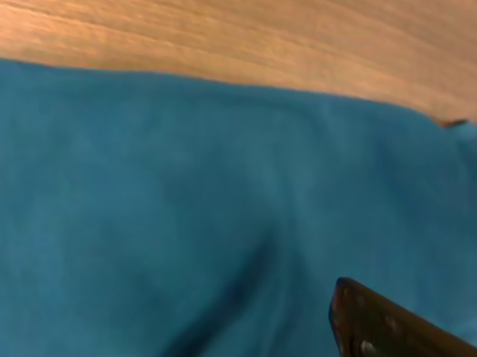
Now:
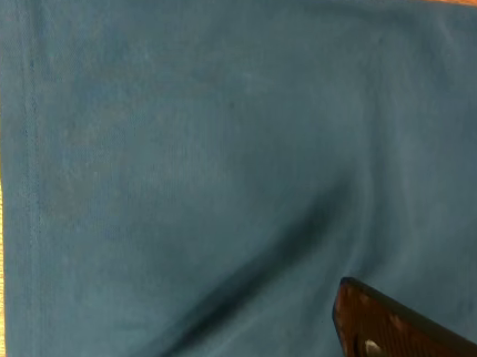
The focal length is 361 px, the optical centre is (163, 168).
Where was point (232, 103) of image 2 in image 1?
[164, 183]
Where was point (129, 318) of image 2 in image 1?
out of view
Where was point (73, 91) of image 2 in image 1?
[18, 180]
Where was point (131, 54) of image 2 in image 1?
[72, 145]
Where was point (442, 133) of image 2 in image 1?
[337, 196]
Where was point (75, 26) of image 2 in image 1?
[20, 122]
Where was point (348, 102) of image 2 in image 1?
[262, 176]
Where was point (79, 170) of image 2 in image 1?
[24, 253]
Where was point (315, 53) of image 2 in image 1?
[231, 137]
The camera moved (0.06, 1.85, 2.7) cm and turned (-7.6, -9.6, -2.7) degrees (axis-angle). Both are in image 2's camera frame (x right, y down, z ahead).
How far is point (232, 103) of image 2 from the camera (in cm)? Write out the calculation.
Match in image 1: (164, 183)
Lens distortion: small
Corrected for the turn = (164, 183) rotated by (7.6, 9.6, 2.7) degrees = (226, 136)
Parallax in y = 136 - 103 = 33 px
Pixels from centre = 136 - 168 = -32 px
Depth = (focal length * move down - pixels from centre * move ahead) / parallax = (361 * 1.85 - (-32) * 2.7) / 33 = (667.85 - (-86.4)) / 33 = 754.25 / 33 = 22.9 cm
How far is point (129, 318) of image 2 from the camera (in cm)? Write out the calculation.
Match in image 1: out of view, so can't triangulate
Depth by eye ~ 23.8 cm
